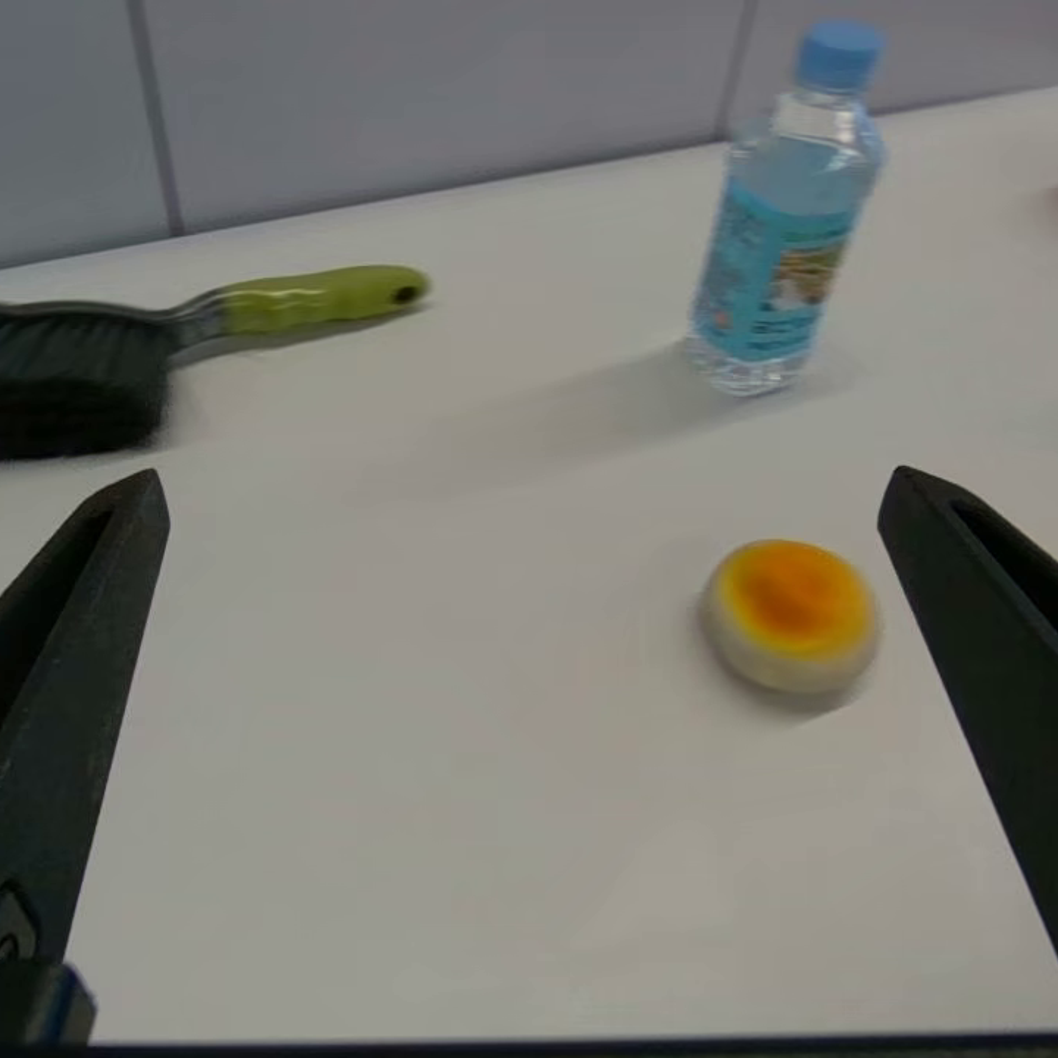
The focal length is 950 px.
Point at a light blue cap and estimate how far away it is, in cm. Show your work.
Location: (839, 53)
Edges: (802, 48), (875, 62)
Span in the image = √((875 - 802)² + (62 - 48)²) = 74 px
Physical span ≈ 3.0 cm
Distance = focal length × physical span / span in the image = 950 × 3.0 / 74 = 38.5 cm
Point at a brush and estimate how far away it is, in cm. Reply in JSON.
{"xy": [3, 379], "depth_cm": 41.9}
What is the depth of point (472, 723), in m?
0.366
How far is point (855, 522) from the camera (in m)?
0.445
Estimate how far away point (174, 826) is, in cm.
33.3
